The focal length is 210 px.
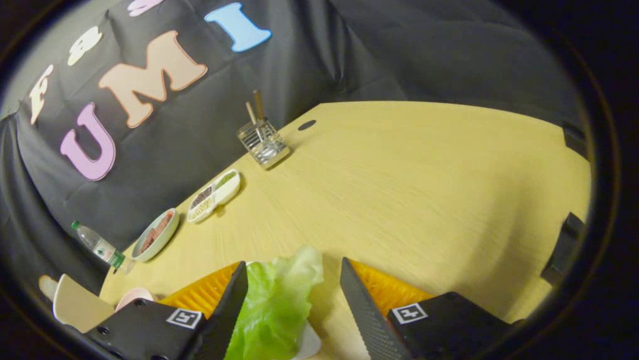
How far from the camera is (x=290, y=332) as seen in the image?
106mm

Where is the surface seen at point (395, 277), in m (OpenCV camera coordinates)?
(0.059, 0.083, 0.132)

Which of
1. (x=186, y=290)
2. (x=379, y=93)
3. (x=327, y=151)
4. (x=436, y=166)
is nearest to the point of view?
(x=186, y=290)

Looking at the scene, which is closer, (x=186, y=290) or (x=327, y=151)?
(x=186, y=290)

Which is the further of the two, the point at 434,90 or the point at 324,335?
the point at 434,90

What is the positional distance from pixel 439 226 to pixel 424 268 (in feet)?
0.142

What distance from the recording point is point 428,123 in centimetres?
27.6

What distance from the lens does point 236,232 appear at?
28.5 cm

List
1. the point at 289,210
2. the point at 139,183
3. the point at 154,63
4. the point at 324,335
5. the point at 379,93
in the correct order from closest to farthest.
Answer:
the point at 324,335
the point at 289,210
the point at 154,63
the point at 139,183
the point at 379,93

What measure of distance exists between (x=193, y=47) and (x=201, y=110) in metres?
0.321

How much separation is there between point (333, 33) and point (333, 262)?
95.7 cm

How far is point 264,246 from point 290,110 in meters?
0.653

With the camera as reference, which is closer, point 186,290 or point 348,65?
point 186,290

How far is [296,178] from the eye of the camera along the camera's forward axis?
34.0 cm

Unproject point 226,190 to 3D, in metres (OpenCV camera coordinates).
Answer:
(-0.200, 0.025, 0.414)

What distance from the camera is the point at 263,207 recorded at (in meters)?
0.309

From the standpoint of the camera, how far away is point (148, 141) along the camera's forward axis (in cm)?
56.2

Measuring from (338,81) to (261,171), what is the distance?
0.604m

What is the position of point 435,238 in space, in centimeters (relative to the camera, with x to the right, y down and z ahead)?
(9.4, 5.2, 14.1)

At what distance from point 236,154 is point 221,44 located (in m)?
0.530

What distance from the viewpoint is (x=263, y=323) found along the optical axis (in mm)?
111

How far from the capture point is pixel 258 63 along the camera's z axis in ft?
2.130

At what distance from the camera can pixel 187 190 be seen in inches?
27.40
